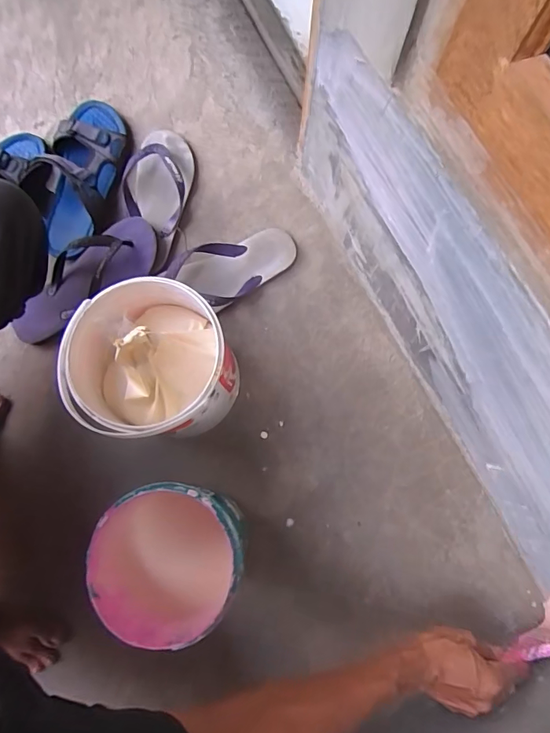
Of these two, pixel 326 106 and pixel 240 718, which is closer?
pixel 240 718

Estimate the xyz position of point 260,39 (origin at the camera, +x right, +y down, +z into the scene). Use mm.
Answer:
(-28, -654, 869)

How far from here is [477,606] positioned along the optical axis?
0.58 metres

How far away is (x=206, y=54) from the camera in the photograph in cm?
76.5

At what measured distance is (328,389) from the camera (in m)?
0.65

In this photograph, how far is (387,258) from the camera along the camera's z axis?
56.6 cm

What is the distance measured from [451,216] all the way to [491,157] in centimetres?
7.2

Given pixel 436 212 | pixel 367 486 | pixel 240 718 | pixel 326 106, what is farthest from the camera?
pixel 367 486

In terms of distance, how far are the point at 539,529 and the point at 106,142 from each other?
2.768ft

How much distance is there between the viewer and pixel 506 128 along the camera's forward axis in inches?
12.85

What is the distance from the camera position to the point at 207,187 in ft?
2.41

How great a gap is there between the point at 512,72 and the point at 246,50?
641mm

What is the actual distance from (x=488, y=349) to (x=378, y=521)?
29.4 centimetres

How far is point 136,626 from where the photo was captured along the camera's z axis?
18.87 inches

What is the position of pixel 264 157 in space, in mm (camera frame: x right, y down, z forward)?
(-17, -348, 723)

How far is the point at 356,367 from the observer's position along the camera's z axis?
657 millimetres

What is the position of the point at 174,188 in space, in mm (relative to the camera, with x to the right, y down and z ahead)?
(-161, -286, 697)

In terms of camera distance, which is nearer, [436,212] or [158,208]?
[436,212]

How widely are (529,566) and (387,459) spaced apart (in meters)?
0.23

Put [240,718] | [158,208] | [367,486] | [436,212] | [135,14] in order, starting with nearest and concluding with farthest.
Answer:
[240,718] < [436,212] < [367,486] < [158,208] < [135,14]

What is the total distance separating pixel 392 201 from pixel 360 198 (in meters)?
0.07

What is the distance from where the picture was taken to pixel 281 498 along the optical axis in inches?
24.85
